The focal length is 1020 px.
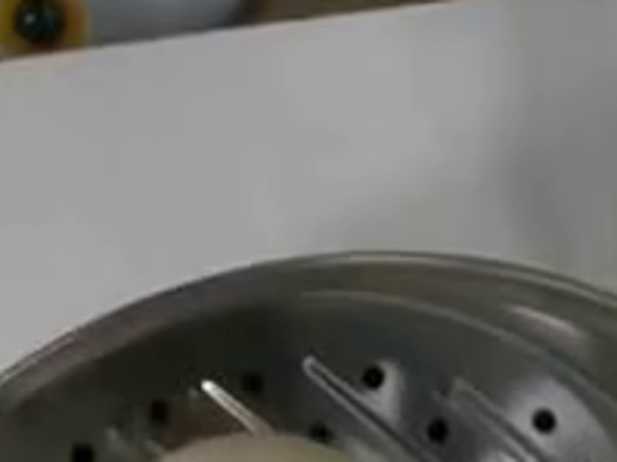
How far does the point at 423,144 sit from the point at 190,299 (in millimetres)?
264

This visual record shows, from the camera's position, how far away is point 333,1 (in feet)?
3.979

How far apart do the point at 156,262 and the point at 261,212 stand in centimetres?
5.1

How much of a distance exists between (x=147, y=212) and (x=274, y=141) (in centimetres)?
6.4

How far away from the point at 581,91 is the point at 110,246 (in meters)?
0.224

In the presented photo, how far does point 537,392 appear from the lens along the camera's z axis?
304mm

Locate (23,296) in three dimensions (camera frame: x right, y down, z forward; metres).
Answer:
(-0.121, 0.027, 0.419)

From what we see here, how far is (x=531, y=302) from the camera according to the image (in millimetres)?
246

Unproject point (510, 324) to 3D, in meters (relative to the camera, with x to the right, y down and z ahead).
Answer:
(0.056, 0.027, 0.293)

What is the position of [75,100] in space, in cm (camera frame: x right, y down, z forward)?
(-10.0, -5.5, 43.5)

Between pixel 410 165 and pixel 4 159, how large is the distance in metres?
0.176

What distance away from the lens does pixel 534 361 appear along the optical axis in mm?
302

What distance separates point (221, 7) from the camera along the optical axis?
0.990 m

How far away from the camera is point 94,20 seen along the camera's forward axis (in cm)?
93.2

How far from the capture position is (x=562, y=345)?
11.20 inches

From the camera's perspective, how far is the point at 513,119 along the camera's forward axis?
47.6cm

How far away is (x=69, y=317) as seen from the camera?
1.385ft
